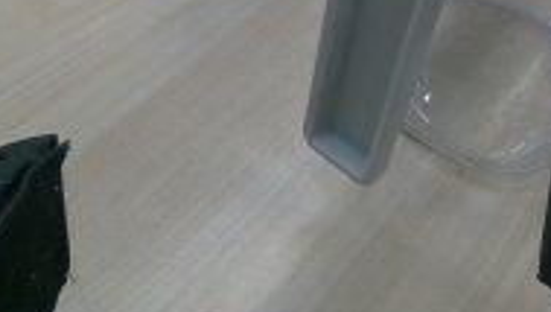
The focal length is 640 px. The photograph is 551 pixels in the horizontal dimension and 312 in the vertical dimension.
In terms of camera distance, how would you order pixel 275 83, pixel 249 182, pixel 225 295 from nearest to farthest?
1. pixel 225 295
2. pixel 249 182
3. pixel 275 83

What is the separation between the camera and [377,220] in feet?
0.58

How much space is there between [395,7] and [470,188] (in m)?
0.08

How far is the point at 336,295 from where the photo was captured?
0.533ft

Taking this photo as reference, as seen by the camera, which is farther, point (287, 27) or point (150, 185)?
point (287, 27)

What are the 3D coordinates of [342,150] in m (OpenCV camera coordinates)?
(0.016, -0.002, 0.154)

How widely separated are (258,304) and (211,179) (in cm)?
4.0

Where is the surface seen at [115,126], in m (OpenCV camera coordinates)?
(-0.049, -0.009, 0.192)

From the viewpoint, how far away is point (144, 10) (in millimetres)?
223

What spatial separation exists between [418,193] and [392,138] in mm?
44

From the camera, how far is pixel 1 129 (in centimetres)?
18.9

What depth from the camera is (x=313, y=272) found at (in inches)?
6.53

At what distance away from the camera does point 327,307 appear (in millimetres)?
160

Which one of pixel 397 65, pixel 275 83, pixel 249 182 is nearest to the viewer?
pixel 397 65

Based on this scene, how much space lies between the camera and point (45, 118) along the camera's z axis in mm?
193

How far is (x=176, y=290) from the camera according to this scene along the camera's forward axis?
16.2cm

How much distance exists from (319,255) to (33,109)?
0.326ft

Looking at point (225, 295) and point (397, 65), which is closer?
point (397, 65)

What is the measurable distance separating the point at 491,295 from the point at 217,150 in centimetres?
8.4

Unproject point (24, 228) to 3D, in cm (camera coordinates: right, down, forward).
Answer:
(-3.3, 0.9, 8.2)

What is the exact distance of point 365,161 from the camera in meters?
0.15
